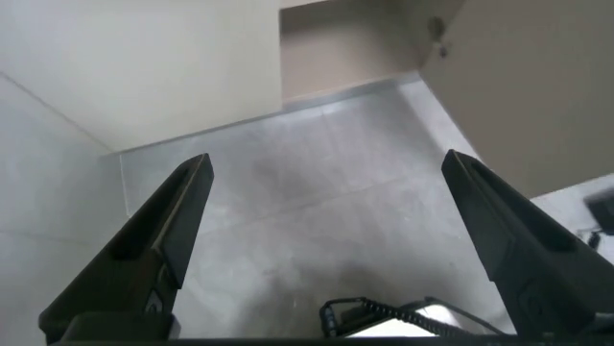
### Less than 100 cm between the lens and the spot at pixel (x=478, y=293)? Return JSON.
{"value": true}

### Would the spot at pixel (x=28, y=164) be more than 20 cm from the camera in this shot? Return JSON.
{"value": true}

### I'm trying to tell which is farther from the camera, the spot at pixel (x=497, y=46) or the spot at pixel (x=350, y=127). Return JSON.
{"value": "spot at pixel (x=350, y=127)"}

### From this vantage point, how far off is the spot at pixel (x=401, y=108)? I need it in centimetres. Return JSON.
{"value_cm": 82.8}

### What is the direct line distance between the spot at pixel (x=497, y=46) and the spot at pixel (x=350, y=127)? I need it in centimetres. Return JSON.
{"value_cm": 36.2}

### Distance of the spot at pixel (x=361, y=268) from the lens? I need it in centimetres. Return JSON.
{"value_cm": 73.1}

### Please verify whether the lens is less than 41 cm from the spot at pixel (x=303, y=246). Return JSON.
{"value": false}

